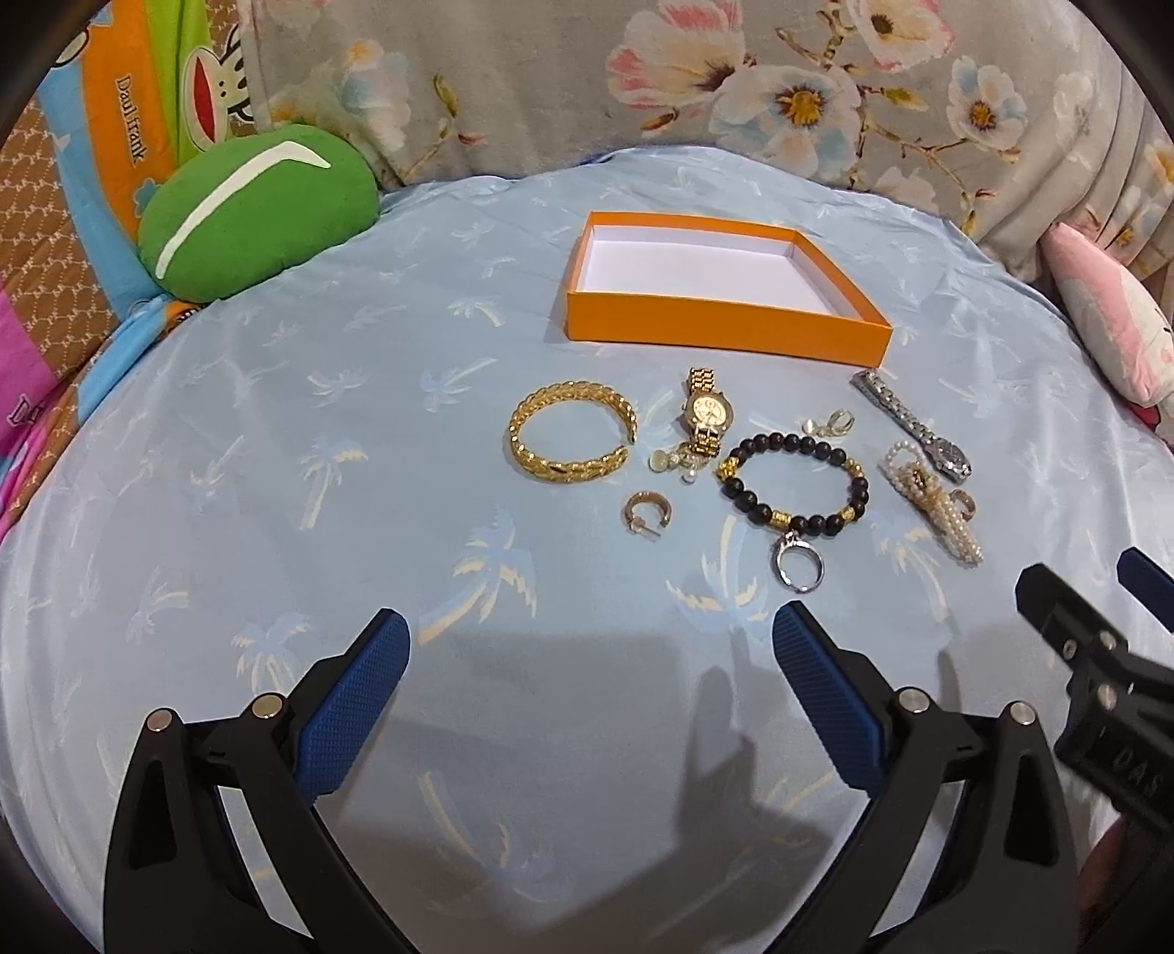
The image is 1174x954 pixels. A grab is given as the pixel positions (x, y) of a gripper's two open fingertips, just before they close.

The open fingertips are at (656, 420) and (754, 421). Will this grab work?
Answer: Yes

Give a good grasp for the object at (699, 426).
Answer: [[657, 433], [750, 414]]

